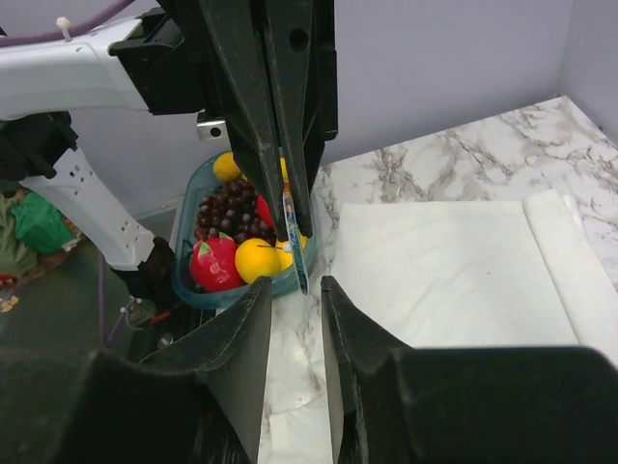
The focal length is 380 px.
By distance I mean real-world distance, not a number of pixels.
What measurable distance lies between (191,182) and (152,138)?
4.80 inches

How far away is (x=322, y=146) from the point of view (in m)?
0.213

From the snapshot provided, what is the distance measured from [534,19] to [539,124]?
0.176 meters

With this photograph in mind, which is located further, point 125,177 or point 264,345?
point 125,177

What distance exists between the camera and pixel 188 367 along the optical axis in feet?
0.218

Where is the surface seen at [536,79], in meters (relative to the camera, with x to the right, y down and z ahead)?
(0.437, -0.299, 0.728)

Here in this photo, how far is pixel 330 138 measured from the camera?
0.722 feet

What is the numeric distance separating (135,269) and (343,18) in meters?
0.521

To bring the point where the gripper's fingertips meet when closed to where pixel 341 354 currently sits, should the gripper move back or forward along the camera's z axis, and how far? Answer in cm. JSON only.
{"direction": "back", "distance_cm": 7.4}

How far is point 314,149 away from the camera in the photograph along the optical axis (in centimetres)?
20.7

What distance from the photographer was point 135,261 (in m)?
0.557

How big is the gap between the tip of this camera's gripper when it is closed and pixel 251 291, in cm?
2.9

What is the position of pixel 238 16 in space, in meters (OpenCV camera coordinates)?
(-0.030, -0.088, 0.153)

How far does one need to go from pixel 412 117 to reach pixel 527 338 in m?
0.483

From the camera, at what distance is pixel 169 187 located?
874 millimetres

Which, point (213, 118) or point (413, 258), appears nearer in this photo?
point (213, 118)

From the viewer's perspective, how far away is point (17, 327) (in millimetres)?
776

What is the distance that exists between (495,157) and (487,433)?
72.9 centimetres

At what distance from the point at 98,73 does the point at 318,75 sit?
199mm

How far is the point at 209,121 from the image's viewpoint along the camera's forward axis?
21.1 cm

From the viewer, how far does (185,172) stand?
84.6 centimetres

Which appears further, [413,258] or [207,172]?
[207,172]

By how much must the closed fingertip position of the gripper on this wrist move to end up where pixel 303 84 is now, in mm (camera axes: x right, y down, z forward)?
(3, -82, 9)

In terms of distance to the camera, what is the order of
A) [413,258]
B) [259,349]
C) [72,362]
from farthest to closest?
[413,258] → [259,349] → [72,362]

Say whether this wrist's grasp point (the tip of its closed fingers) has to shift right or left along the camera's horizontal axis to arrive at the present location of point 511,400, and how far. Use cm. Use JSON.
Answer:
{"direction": "right", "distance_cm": 2.3}

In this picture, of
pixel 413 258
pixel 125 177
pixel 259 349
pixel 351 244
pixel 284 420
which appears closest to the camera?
pixel 259 349

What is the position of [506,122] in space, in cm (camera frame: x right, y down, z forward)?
(37.1, -21.3, 71.6)
